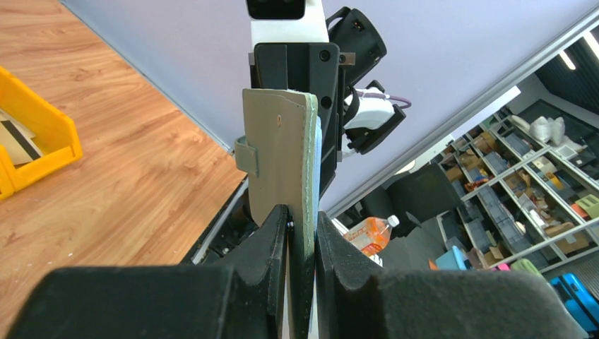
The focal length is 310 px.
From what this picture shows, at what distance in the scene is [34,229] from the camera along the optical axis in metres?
0.438

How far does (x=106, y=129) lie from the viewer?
0.631 meters

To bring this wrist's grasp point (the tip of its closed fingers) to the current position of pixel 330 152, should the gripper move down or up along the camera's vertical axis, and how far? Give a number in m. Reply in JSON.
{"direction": "up", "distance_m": 0.033}

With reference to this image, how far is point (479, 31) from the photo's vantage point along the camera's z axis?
2.331ft

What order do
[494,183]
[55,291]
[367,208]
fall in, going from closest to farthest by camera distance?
1. [55,291]
2. [367,208]
3. [494,183]

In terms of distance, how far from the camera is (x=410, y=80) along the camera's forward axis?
78.7cm

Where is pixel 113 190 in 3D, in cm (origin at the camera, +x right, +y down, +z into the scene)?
(-35.5, 3.3, 56.0)

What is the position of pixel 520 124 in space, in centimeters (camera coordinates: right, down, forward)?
(364.8, -81.2, 509.5)

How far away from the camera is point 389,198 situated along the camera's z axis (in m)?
2.806

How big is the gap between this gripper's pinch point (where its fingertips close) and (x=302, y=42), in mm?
132

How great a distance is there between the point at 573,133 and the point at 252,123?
19.813 ft

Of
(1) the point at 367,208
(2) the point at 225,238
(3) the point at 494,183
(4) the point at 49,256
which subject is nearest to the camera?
(4) the point at 49,256

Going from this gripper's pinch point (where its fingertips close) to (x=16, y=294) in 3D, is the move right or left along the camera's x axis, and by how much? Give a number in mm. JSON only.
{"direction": "left", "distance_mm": 365}

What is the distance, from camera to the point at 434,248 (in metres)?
4.251

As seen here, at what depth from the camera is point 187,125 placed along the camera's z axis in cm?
83.0

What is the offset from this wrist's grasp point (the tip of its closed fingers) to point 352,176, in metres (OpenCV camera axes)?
(0.149, -0.008, 0.798)

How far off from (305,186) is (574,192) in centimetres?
524.3

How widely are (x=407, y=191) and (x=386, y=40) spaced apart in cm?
216.1

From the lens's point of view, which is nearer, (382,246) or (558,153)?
(382,246)

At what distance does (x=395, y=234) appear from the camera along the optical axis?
2469 mm

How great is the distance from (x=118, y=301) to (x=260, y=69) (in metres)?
0.195

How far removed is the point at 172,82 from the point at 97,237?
558 mm

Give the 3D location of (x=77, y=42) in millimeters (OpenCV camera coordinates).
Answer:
(-547, -313, 724)

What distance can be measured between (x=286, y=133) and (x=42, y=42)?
818 millimetres

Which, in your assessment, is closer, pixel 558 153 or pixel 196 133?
pixel 196 133

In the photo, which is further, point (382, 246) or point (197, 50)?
point (382, 246)

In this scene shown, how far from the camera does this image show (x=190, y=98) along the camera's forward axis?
917 mm
